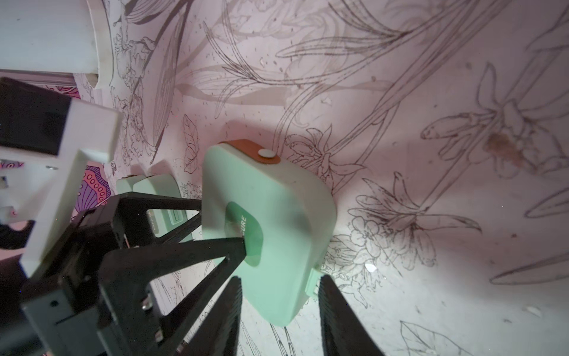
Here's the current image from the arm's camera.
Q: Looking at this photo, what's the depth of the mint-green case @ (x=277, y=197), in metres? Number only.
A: 0.112
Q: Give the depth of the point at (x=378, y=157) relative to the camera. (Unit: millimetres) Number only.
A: 101
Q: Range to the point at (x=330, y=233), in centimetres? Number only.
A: 12.3
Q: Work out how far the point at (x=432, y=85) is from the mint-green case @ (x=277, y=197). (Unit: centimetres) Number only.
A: 8.5
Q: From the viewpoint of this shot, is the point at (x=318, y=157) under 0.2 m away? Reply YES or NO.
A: YES.
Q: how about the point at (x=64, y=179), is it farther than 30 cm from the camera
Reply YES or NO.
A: NO.
